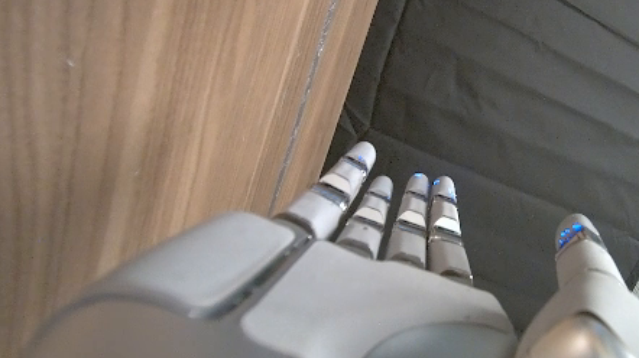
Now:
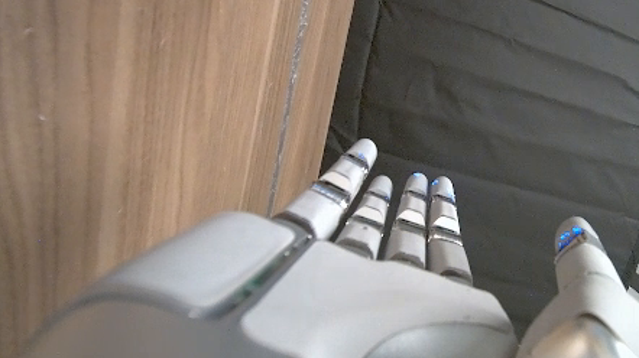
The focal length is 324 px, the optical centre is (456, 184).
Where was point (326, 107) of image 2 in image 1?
[343, 85]
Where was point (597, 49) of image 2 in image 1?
[624, 65]
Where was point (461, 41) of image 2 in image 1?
[489, 36]
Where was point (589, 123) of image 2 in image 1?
[606, 138]
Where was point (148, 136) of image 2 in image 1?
[174, 95]
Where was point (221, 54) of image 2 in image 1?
[257, 17]
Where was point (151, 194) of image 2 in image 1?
[169, 157]
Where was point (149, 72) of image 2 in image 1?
[185, 27]
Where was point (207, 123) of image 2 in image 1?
[233, 88]
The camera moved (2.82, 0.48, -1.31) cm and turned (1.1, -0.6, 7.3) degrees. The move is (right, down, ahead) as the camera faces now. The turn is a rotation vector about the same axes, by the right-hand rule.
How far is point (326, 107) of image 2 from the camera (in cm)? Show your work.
Match in image 1: (343, 85)
Lens distortion: small, but non-square pixels can throw off triangulation
Depth by eye: about 62.0 cm
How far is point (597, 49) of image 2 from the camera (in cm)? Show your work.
Match in image 1: (624, 65)
Lens distortion: small, but non-square pixels can throw off triangulation
Depth by eye: about 72.2 cm
